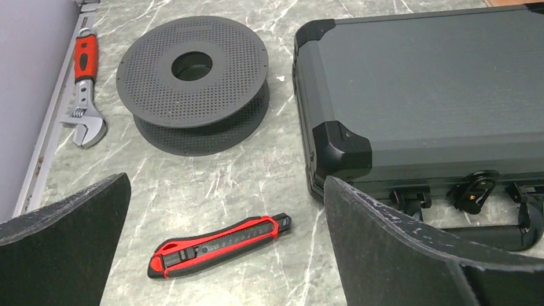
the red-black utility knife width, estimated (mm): 33
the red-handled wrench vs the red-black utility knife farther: red-handled wrench
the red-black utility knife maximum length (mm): 157
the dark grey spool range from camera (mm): 426
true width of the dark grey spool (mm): 190
